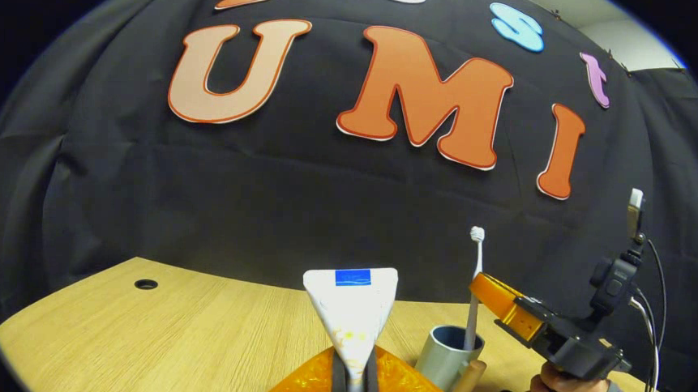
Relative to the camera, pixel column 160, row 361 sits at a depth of 213 mm.
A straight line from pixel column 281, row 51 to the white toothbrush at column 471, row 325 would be 634 mm long.
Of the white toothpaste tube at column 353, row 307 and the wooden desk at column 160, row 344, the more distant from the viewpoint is the wooden desk.
